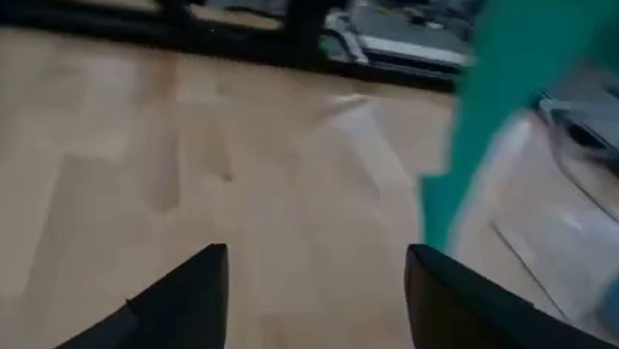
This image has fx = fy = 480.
In this image, is the spot at pixel (340, 170) over 30 in away from the camera? True or false? false
how far away is the spot at pixel (119, 82) from the camera in this shot
(in inches) Answer in a sentence. It's about 18.4 in away.
Report the depth value at the spot at pixel (198, 131). (in inches) Tell me briefly. Close to 17.1 in.
camera distance: the spot at pixel (469, 314) less than the spot at pixel (28, 94)? True or false? true
What depth does the camera see the spot at pixel (496, 241) at, in inches? Tell me briefly. Estimated at 16.5 in.
How far does the spot at pixel (584, 235) lie from the point of view of this shot, in inches? Tell me briefly. About 18.3 in.
